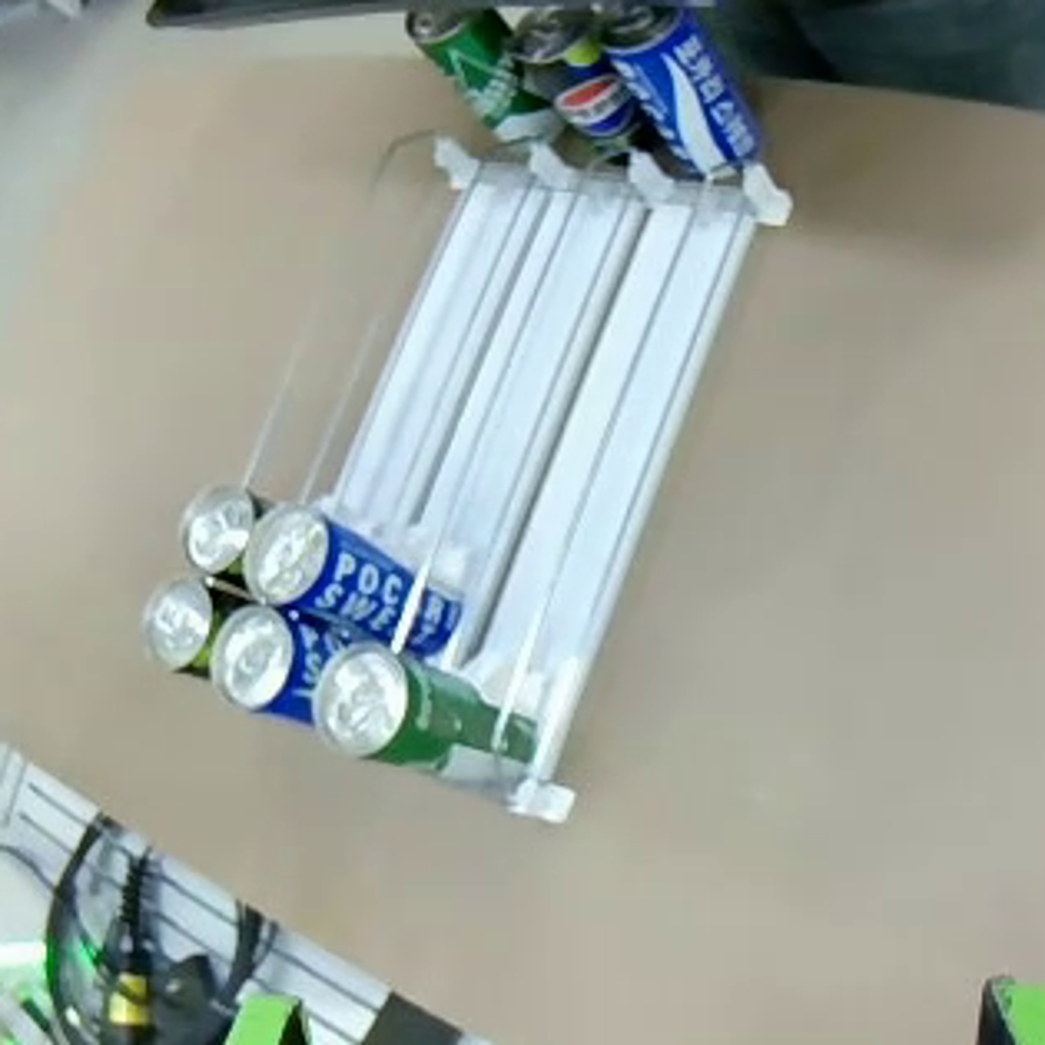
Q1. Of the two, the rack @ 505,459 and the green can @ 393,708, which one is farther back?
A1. The rack.

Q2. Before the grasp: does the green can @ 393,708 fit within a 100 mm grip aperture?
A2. Yes.

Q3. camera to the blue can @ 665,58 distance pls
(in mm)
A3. ~602 mm.

